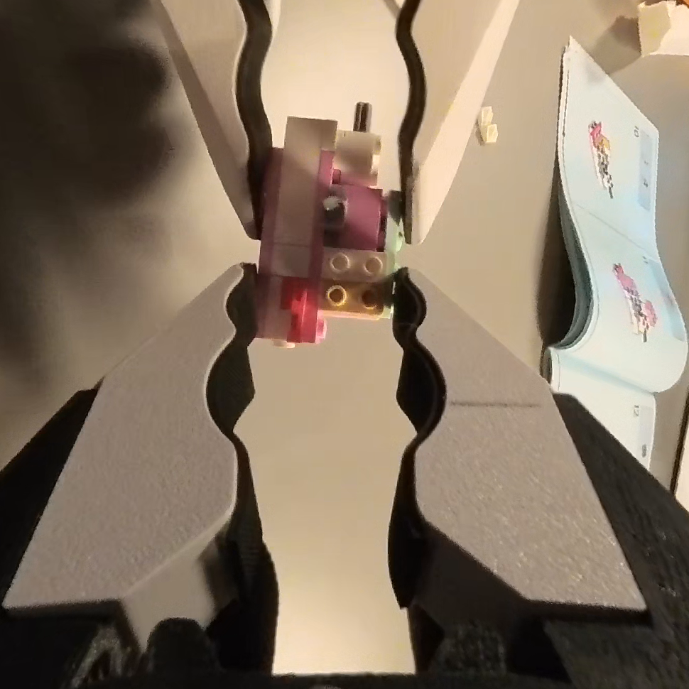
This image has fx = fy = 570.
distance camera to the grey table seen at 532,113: 304mm
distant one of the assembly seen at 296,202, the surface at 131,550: The assembly seen at 296,202
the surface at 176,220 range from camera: 170mm
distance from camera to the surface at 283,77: 197mm
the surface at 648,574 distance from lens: 68mm
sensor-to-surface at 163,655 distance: 59mm
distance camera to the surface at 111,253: 157mm
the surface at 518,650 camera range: 67mm
